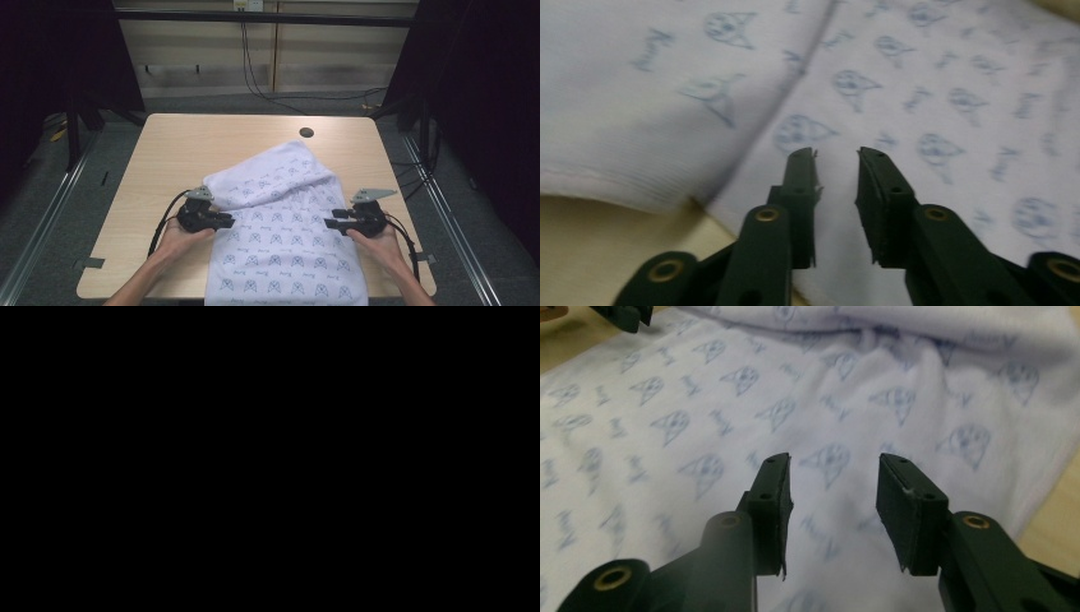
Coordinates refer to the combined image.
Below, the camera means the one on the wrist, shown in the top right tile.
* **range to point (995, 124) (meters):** 0.209
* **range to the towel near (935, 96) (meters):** 0.207
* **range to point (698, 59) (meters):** 0.140
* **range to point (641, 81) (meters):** 0.112
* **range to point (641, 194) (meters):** 0.087
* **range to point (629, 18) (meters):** 0.137
